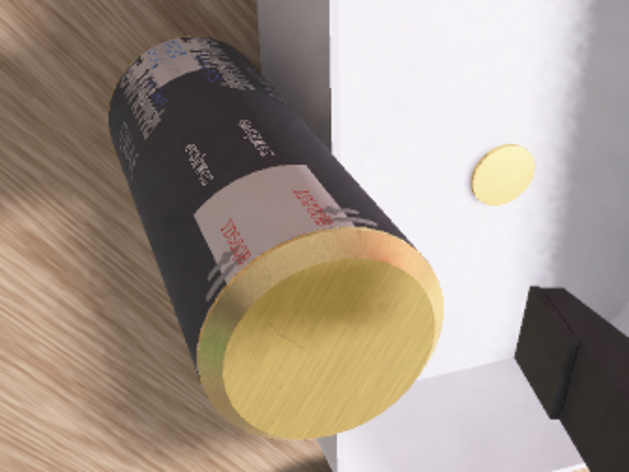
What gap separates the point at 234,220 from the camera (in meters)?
0.17

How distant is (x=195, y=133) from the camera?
209 millimetres

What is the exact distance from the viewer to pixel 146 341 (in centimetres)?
32.4

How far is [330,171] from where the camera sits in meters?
0.19

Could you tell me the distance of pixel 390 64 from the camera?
11.73 inches

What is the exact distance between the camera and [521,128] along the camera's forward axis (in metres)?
0.33

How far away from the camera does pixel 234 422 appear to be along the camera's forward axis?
18.0 cm

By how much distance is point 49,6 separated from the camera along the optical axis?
249 mm
